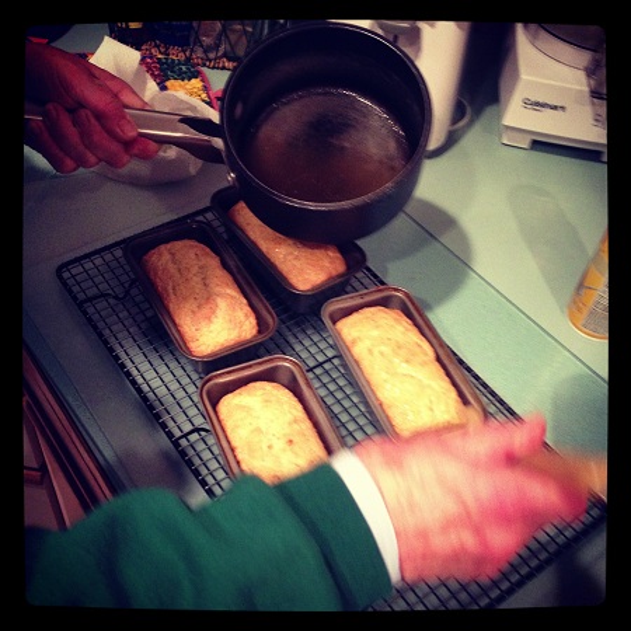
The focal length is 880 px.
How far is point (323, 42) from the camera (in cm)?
60.2
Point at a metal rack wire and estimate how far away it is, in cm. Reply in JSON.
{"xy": [327, 376], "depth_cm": 65.3}
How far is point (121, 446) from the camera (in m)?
0.617
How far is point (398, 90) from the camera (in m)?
0.608
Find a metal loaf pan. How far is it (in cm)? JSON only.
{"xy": [425, 330], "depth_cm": 65.1}
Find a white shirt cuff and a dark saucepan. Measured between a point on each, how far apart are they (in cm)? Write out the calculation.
White shirt cuff: pixel (369, 506), depth: about 52.7 cm
Dark saucepan: pixel (324, 131), depth: about 63.2 cm
Gap across the image: about 24.8 cm
Depth gap = 63.2 - 52.7 = 10.5 cm
Straight-line distance = sqrt(gap across the image^2 + depth gap^2) = sqrt(24.8^2 + 10.5^2) = 26.9 cm
